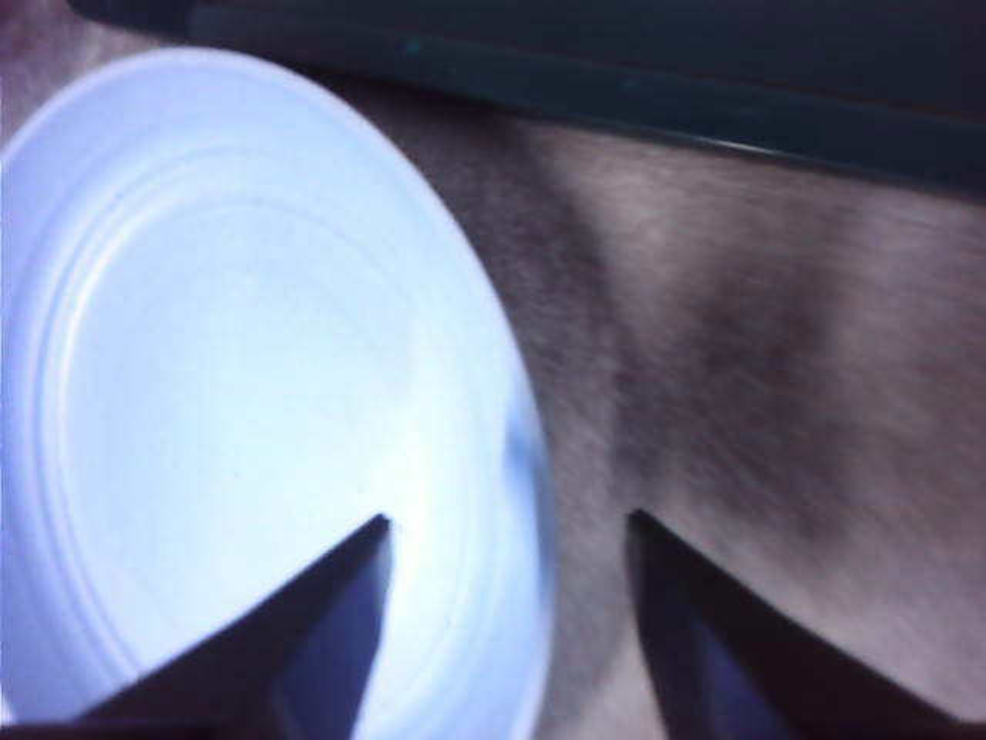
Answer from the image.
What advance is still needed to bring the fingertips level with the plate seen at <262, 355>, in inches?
It's 2.4 in.
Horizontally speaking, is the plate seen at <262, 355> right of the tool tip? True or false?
False.
